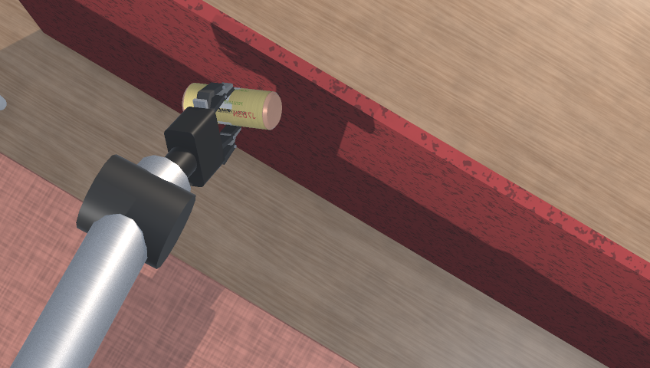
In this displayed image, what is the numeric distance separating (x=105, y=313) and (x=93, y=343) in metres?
0.039

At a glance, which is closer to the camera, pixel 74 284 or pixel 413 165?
pixel 74 284

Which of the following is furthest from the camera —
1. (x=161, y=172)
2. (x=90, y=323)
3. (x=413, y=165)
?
(x=413, y=165)

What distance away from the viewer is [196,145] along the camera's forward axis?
6.632 feet

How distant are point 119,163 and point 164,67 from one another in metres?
0.803

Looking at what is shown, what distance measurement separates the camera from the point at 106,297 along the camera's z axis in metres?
1.846

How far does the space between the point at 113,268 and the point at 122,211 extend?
78 mm

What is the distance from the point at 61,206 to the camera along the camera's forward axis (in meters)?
2.322

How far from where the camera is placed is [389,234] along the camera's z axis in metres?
3.148

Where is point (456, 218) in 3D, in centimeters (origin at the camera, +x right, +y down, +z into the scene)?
(21.0, 5.6, 245.5)

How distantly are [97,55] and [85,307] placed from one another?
134.7 centimetres

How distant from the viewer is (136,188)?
190.7 cm

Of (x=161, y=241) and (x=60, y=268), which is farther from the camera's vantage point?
(x=60, y=268)

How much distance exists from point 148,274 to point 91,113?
3.260 ft

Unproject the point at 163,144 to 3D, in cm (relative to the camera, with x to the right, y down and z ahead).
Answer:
(-33.8, -8.3, 322.8)

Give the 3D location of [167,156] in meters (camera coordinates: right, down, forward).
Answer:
(-0.206, -0.036, 2.014)

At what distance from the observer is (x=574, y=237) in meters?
2.031

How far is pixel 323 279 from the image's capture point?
10.482ft

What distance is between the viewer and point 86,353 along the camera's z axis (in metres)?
1.816

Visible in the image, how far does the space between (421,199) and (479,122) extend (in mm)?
804

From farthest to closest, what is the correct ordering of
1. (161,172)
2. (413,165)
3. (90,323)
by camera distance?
1. (413,165)
2. (161,172)
3. (90,323)

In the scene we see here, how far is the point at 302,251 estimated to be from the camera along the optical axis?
320.2 cm
